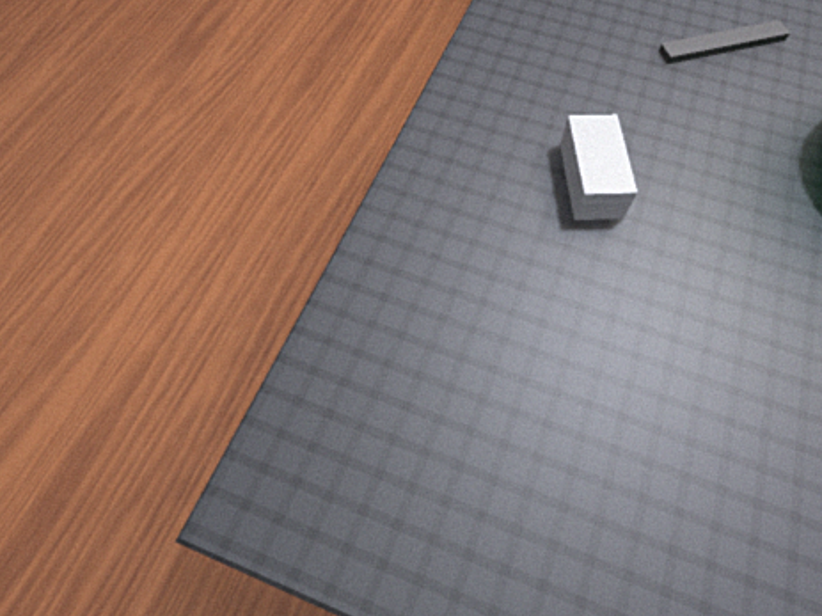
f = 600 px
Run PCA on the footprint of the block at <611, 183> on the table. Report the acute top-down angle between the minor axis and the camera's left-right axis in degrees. 1
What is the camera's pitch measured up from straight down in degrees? 25
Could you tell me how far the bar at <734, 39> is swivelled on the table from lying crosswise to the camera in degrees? 15
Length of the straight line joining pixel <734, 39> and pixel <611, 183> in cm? 15.9
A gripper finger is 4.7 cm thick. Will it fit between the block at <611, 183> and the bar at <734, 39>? Yes.
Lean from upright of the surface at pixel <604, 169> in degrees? 90
